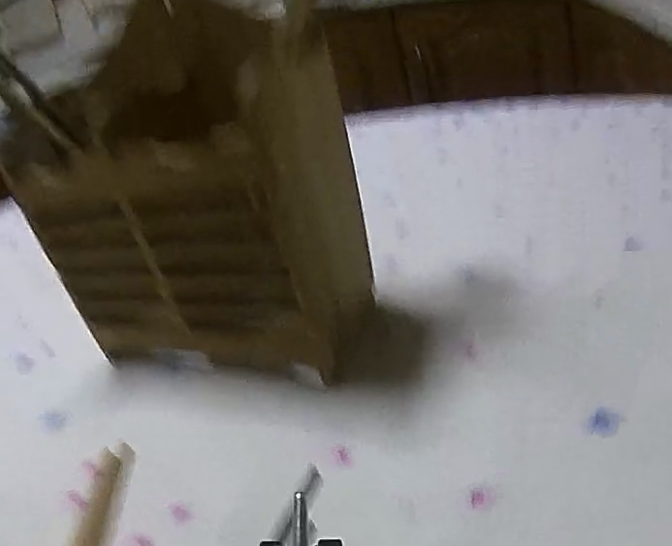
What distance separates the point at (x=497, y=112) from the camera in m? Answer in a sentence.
Looking through the camera, the point at (x=497, y=112) is about 0.511 metres away.
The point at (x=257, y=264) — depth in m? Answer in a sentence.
From the lens, the point at (x=257, y=264) is about 0.236 metres away.
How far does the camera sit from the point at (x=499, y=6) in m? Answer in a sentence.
The distance between the lens and the point at (x=499, y=6) is 1.099 metres.
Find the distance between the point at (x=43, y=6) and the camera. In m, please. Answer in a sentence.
The range from the camera to the point at (x=43, y=6) is 1.659 metres.
